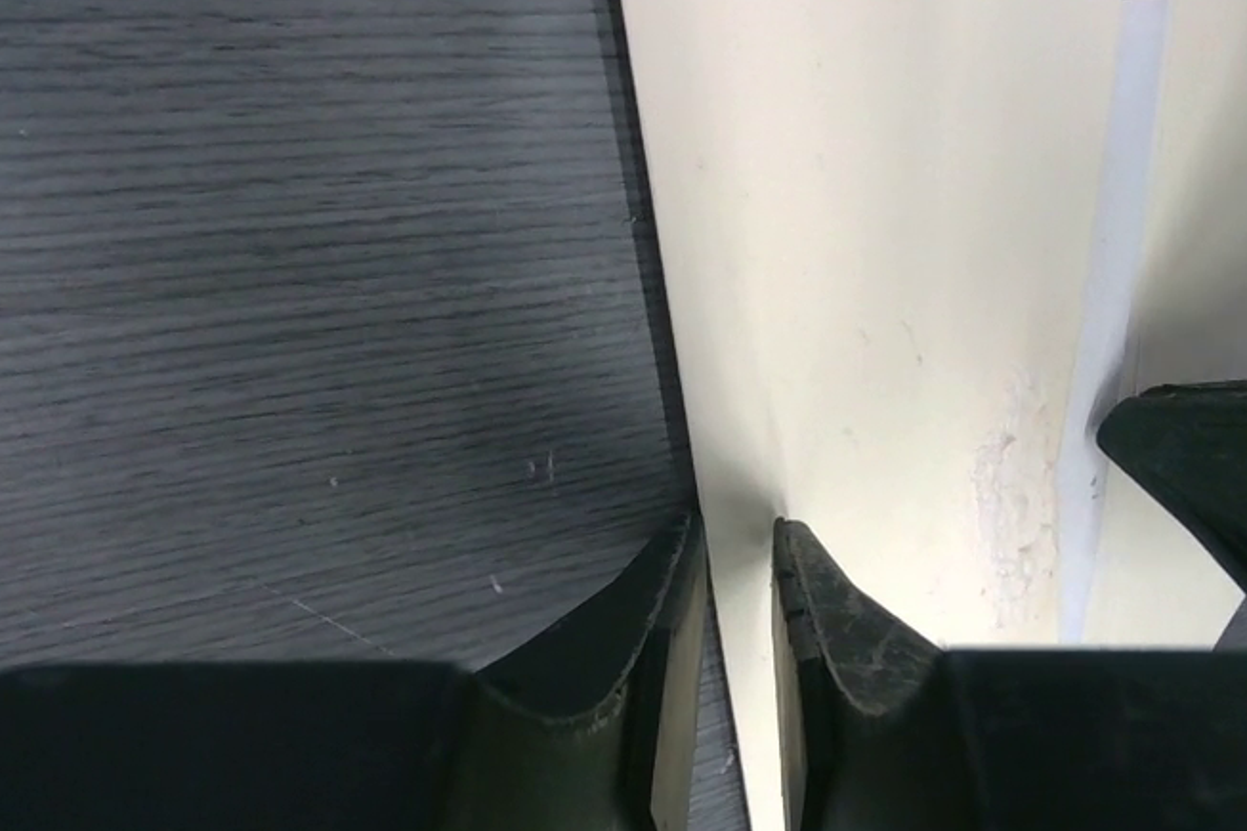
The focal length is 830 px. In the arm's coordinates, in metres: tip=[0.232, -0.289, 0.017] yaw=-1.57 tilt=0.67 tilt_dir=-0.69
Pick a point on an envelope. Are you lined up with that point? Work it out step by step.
Envelope: at (875, 218)
Where the gripper would land, going straight down: (725, 525)
Offset right in the picture ≈ 0.028 m
Offset up in the picture ≈ 0.054 m
Picture right, in the arm's axes = (cos(yaw), sin(yaw)) = (cos(-1.57), sin(-1.57)) = (0.001, -1.000)
Picture up, in the arm's axes = (-sin(yaw), cos(yaw)) = (1.000, 0.001)
Move = offset right × picture right + offset up × picture up = 0.028 × (0.001, -1.000) + 0.054 × (1.000, 0.001) = (0.054, -0.028) m
New position = tip + move = (0.232, -0.289) + (0.054, -0.028) = (0.286, -0.317) m
Distance to move = √(0.054² + (-0.028)²) = 0.061 m
Lined up (within 0.02 m)? 0.061 ≥ 0.02, so no
